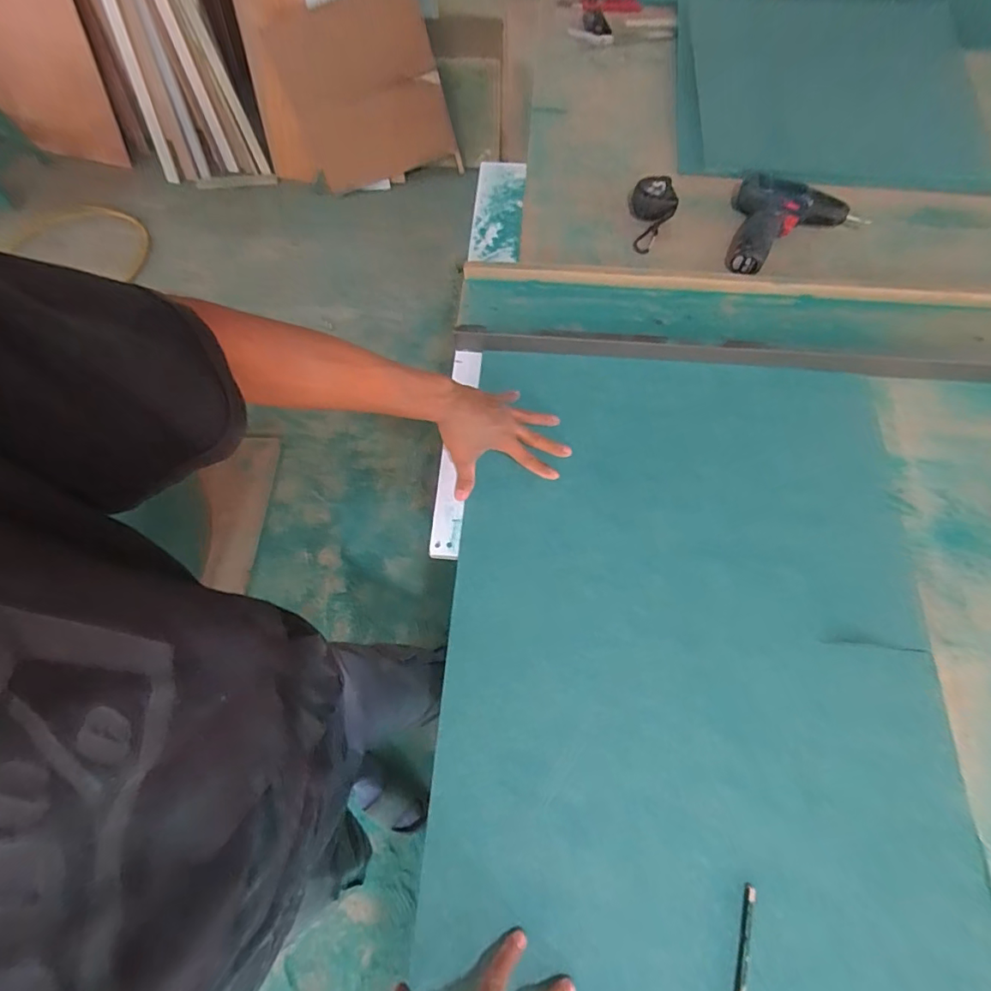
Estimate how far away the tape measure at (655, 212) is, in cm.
80.3
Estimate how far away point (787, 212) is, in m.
0.746
